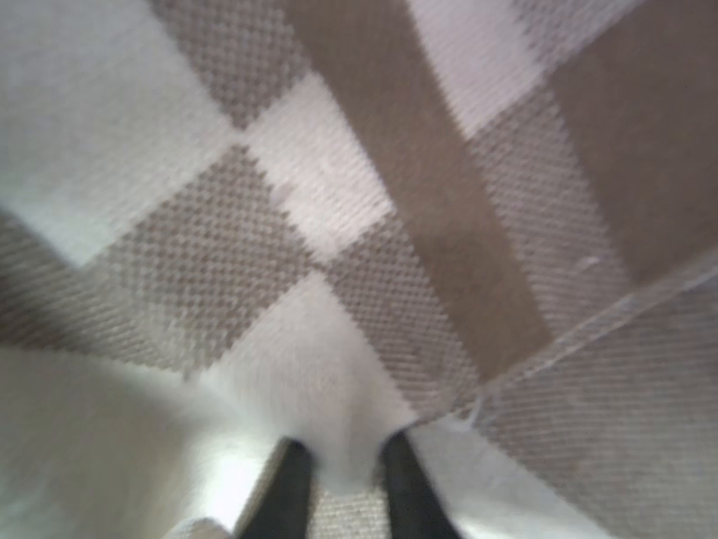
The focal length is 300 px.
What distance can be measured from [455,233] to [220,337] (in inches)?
2.31

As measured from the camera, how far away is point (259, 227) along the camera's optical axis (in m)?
0.063

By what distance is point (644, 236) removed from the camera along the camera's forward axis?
0.071 m

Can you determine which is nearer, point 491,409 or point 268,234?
point 268,234

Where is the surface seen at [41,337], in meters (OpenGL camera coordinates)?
(-0.069, -0.014, -0.063)

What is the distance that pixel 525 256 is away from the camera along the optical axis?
0.237ft

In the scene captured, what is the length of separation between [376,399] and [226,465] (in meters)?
0.043

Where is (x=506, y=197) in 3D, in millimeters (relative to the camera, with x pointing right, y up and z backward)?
(33, 15, -68)

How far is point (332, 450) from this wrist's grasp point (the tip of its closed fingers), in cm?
1.8

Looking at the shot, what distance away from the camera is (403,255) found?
0.069 metres

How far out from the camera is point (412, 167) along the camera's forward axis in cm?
6.4

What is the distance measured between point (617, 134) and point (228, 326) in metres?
0.093

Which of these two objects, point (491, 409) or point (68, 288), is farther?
point (491, 409)

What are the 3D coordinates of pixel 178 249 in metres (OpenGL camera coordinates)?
(-0.037, 0.004, -0.061)

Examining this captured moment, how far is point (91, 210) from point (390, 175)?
5.9cm

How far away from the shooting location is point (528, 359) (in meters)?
0.083

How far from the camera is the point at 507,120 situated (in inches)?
2.53

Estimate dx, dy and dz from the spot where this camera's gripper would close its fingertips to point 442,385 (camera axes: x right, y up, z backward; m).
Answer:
(0.025, 0.020, 0.013)

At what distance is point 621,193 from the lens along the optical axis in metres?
0.068

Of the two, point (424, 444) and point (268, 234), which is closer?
point (268, 234)

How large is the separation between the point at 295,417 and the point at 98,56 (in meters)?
0.079

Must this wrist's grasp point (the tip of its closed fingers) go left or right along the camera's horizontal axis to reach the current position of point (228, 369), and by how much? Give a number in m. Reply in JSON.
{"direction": "left", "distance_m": 0.029}

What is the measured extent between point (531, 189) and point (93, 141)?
88mm

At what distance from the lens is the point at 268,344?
71 mm
